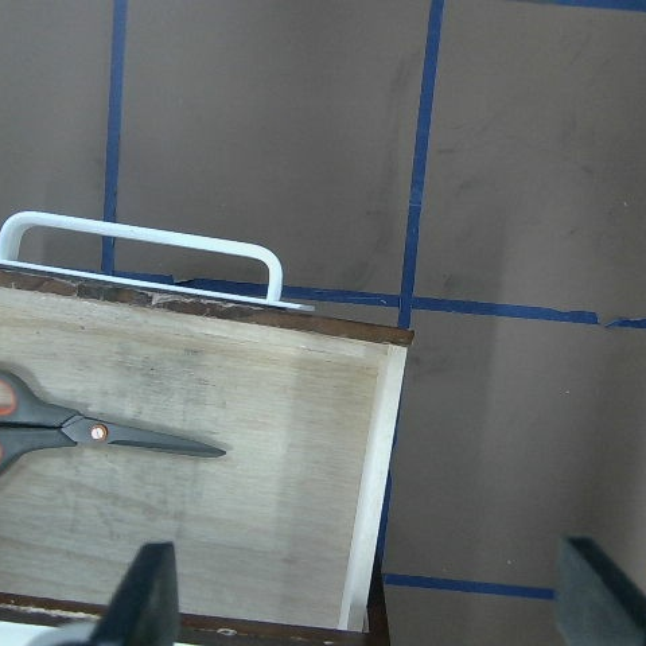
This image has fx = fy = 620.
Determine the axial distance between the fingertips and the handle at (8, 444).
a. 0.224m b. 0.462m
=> a. 0.224m
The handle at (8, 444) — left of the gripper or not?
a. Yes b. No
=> a. Yes
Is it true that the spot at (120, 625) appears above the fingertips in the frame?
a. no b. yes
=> a. no
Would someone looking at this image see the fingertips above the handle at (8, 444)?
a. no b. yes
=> a. no
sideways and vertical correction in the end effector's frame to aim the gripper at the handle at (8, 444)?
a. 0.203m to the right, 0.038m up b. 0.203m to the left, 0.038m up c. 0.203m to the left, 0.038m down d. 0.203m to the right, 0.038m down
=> c. 0.203m to the left, 0.038m down
